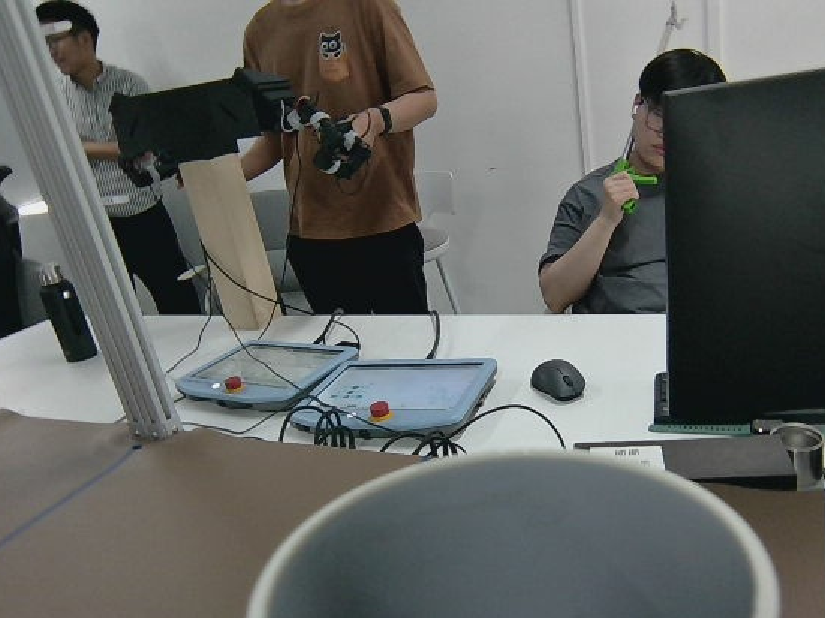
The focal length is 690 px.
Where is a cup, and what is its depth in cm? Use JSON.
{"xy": [575, 584], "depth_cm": 15.4}
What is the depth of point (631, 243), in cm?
162.6
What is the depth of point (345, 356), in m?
1.287
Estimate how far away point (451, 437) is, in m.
1.006
